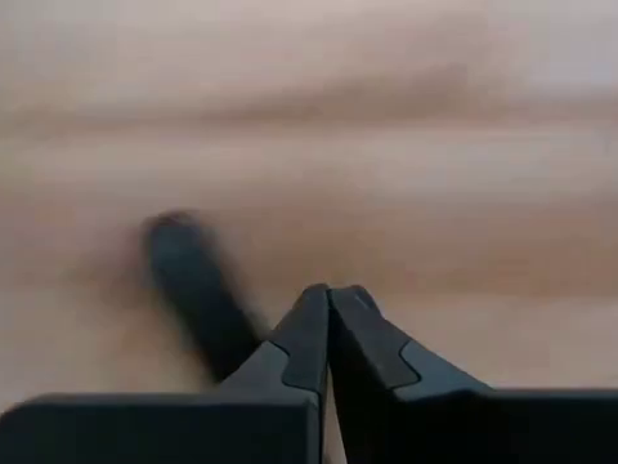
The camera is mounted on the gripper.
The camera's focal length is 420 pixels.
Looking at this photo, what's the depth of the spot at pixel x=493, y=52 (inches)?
about 4.2in
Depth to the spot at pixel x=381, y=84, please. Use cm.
about 10.7cm
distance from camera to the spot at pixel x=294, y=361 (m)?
about 0.067m
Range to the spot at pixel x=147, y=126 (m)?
about 0.106m
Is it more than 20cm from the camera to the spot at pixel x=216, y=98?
no
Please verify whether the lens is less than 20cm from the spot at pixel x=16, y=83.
yes
